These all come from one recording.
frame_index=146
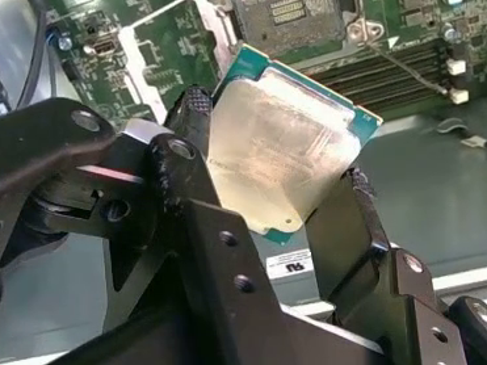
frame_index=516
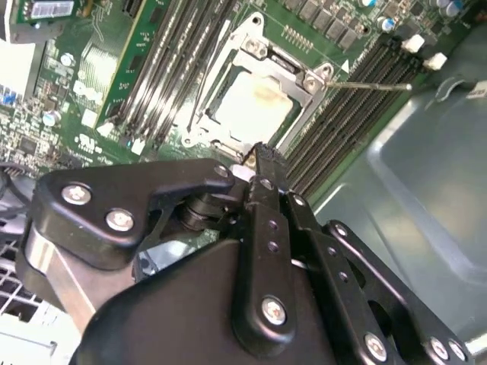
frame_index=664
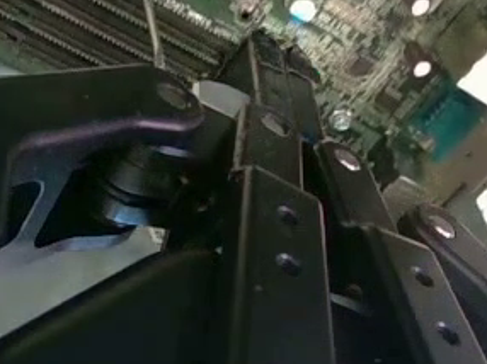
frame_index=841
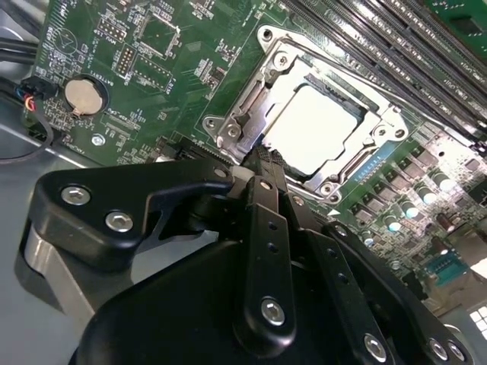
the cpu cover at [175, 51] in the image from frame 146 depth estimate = 319 mm
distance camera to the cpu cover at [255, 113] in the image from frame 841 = 163 mm
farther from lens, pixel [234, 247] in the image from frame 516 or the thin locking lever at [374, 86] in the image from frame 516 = the thin locking lever at [374, 86] in the image from frame 516
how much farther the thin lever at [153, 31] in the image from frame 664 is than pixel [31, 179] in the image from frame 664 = 124 mm
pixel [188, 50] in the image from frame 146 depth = 318 mm
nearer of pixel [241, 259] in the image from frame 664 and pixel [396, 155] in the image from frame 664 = pixel [241, 259] in the image from frame 664
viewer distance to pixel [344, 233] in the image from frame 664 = 105 mm
